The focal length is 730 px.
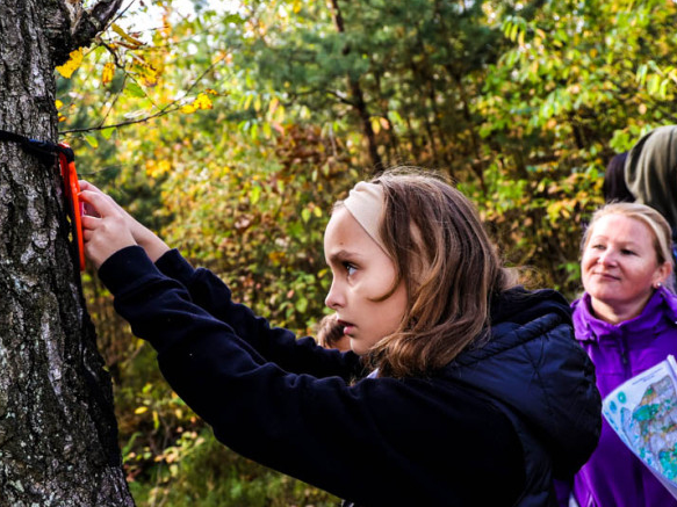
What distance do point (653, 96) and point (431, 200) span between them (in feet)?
22.4

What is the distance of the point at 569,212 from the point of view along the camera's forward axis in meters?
7.43

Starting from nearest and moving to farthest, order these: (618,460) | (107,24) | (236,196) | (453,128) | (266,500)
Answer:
(107,24), (618,460), (266,500), (236,196), (453,128)

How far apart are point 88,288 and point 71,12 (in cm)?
744

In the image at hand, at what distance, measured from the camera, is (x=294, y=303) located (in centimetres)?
673

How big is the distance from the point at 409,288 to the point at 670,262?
4.51 ft

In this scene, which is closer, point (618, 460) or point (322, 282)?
point (618, 460)

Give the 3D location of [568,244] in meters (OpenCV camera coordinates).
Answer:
(2.81, -0.11, 8.91)

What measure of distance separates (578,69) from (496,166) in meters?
1.67

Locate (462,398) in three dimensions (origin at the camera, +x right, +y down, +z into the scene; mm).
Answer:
(230, 269, 1340)

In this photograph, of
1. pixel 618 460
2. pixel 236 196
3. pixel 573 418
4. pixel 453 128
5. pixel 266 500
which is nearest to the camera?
pixel 573 418

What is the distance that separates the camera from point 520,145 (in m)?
8.82

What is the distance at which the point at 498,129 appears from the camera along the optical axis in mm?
7975

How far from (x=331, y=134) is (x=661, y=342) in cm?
519

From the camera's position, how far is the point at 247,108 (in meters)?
6.77

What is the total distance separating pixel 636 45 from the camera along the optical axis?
733 centimetres

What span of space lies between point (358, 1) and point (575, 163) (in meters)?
3.13

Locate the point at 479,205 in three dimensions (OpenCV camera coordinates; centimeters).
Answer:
(160, -54, 832)

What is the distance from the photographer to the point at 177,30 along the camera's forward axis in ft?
20.6

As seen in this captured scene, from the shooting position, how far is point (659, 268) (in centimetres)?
251

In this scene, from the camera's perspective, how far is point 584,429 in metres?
1.46

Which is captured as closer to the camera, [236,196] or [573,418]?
[573,418]

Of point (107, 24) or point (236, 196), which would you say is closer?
point (107, 24)
